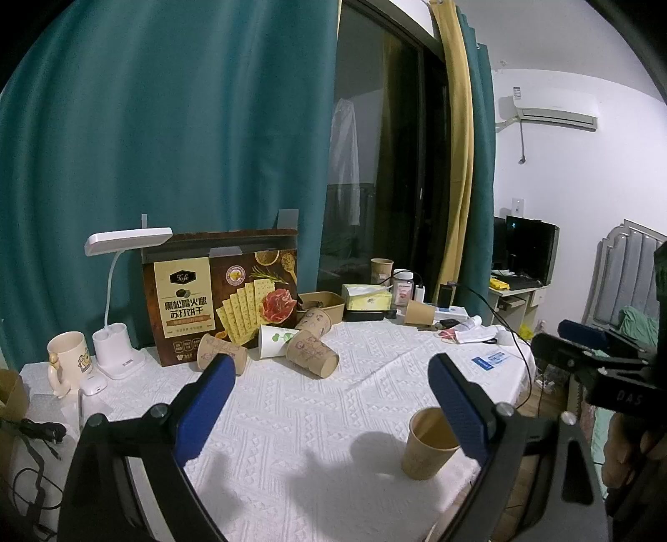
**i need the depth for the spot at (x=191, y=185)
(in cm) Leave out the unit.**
47.4

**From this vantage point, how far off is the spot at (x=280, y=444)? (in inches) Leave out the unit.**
11.8

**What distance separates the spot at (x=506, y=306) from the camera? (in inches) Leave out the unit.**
47.1

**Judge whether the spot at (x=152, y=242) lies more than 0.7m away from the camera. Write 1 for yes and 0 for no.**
0

